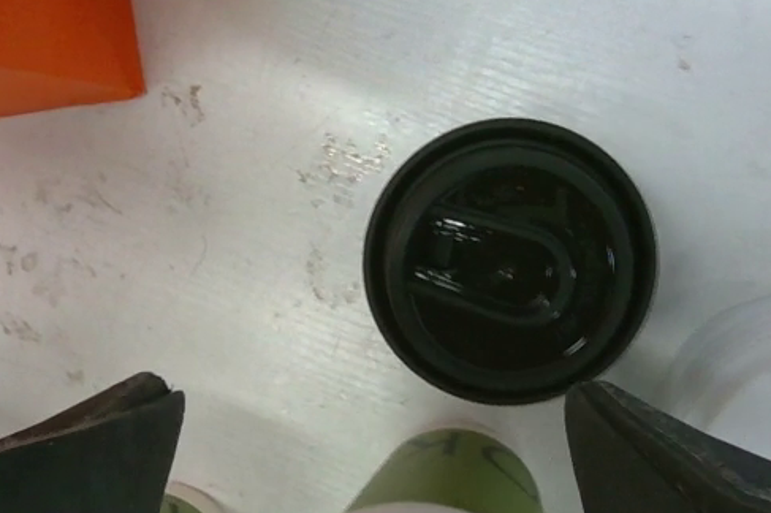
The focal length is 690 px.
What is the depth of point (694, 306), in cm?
25.1
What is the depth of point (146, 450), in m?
0.130
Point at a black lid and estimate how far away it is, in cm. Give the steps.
Location: (512, 250)
Edge pixels: (378, 326), (639, 195)
Apparent span = √((639 − 378)² + (326 − 195)²) = 292 px
Physical span ≈ 8.7 cm
Depth = focal length × physical span ÷ apparent span = 690 × 8.7 ÷ 292 = 20.6 cm
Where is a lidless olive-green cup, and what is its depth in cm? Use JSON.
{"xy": [450, 471], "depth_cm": 21.8}
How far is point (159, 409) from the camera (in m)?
0.136
